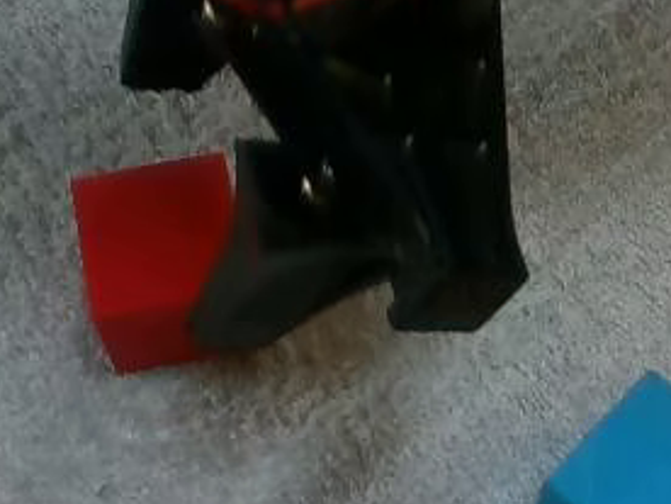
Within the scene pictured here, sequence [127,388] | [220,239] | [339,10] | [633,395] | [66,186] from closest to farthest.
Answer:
[339,10] < [633,395] < [220,239] < [127,388] < [66,186]

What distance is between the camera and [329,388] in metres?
0.393

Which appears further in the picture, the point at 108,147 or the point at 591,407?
the point at 108,147

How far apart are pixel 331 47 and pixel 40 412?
0.164 metres

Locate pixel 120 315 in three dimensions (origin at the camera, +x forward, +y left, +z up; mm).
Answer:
(362, 52, -15)

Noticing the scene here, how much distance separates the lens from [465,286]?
0.857ft

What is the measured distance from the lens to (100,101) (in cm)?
43.4

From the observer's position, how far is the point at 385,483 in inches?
14.99

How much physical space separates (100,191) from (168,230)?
2.1cm

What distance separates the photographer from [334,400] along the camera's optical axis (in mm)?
391

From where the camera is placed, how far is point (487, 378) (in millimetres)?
393

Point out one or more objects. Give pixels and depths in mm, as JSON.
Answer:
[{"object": "blue cube", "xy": [660, 495], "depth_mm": 332}]

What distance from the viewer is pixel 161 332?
375 mm

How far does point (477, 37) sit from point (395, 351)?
5.25 inches

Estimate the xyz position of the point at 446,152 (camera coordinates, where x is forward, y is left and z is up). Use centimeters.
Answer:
(26.9, -2.0, 1.8)

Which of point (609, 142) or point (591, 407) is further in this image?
point (609, 142)

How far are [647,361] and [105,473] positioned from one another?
0.477 feet

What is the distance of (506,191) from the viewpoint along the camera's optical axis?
271 mm
